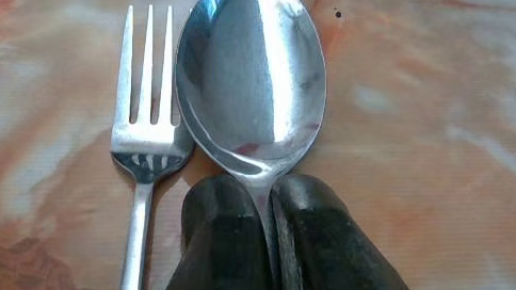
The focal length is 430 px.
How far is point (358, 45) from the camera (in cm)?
14.6
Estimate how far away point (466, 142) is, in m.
0.127
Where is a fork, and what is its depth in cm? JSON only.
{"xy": [148, 149], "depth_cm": 11.2}
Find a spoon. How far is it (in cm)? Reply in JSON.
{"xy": [251, 64], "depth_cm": 12.2}
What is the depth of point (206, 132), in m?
0.118
